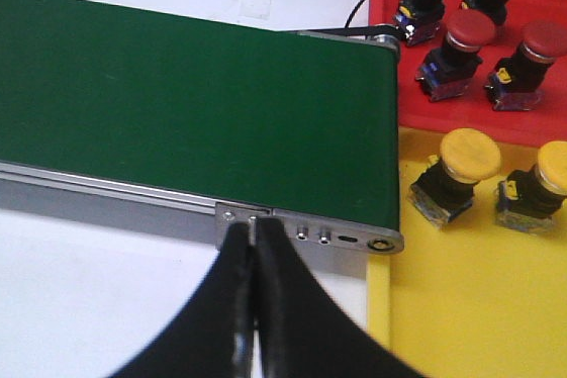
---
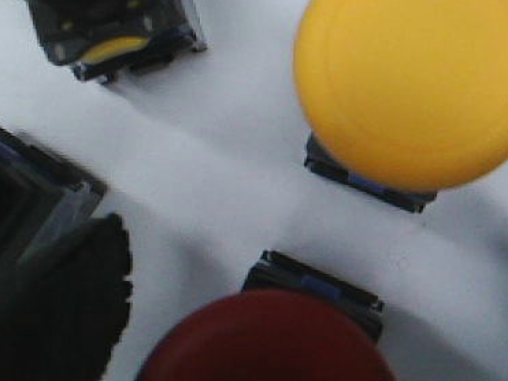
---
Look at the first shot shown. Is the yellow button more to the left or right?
Right.
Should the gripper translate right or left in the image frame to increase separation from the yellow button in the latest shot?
Left.
